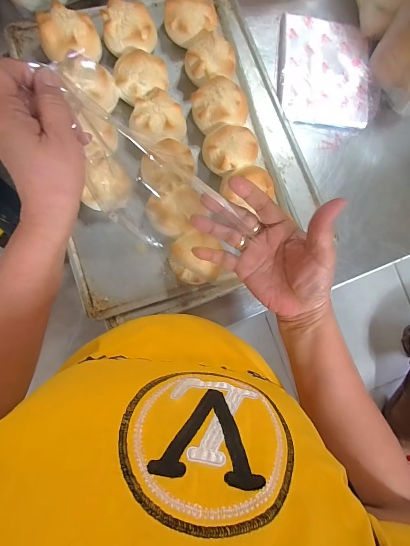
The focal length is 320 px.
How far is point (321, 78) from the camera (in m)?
0.535
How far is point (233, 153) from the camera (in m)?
0.442
